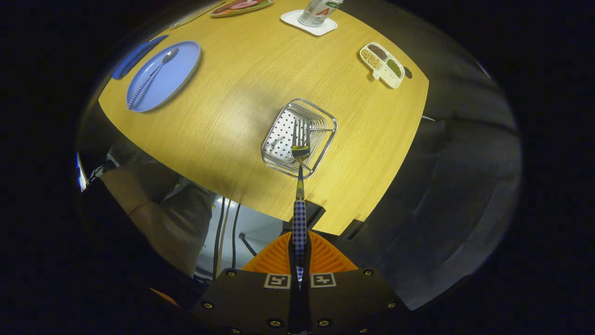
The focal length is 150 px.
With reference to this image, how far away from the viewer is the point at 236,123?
9.50 inches

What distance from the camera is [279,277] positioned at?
6.4 cm

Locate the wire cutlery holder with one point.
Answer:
[320,122]

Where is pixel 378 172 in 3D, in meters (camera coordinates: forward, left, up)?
(0.352, -0.198, -0.011)

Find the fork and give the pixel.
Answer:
(300, 186)

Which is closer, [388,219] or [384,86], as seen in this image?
[384,86]

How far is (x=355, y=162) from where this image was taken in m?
0.323

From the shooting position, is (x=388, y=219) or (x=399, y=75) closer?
(x=399, y=75)

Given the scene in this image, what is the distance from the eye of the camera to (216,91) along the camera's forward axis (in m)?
0.209

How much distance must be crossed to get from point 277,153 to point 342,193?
7.15 inches

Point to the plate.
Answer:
(179, 74)

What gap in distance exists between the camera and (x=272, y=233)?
0.975 meters

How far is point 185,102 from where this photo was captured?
0.638 feet

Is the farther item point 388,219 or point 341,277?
point 388,219

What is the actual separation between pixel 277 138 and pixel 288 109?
0.065m

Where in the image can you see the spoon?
(151, 76)

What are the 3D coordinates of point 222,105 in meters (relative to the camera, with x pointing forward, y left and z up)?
(0.224, 0.145, 0.134)

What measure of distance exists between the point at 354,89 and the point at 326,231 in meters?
0.399

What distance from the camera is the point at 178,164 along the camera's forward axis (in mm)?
224

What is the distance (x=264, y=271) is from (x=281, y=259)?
0.020 meters

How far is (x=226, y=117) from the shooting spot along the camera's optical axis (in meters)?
0.233
